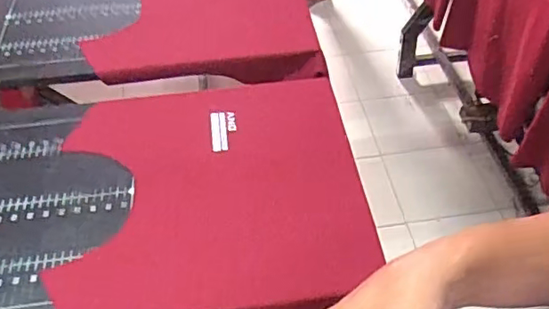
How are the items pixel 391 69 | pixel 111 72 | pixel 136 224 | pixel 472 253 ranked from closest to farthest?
pixel 472 253 → pixel 136 224 → pixel 111 72 → pixel 391 69

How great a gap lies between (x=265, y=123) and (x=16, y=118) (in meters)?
0.40

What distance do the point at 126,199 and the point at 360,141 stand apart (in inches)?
57.35

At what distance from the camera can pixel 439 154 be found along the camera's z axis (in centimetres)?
216.1

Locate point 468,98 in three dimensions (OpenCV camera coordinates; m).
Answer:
(0.732, -0.212, 2.139)

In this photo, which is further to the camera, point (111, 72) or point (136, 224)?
point (111, 72)

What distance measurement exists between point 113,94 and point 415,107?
1.64m

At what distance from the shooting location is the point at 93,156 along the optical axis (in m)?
0.84

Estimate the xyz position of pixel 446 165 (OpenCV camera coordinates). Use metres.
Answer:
(0.653, 0.041, 2.155)

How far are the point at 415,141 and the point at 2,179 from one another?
1.66 m

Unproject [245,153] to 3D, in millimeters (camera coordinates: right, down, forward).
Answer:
(-44, -1, 866)

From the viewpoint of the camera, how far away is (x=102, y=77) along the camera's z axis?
105.1 cm

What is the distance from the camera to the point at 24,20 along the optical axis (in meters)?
1.12

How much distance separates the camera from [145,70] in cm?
105.6

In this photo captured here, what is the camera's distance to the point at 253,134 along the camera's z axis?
89.2cm

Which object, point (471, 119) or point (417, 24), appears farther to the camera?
point (417, 24)

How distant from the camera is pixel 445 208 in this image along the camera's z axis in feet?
6.86

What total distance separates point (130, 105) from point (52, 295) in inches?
13.36

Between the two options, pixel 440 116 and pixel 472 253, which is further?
pixel 440 116

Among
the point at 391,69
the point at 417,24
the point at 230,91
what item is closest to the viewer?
the point at 230,91

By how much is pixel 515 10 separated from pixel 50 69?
1.05 m

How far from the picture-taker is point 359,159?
2.11 m

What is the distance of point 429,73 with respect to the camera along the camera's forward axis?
8.059 ft
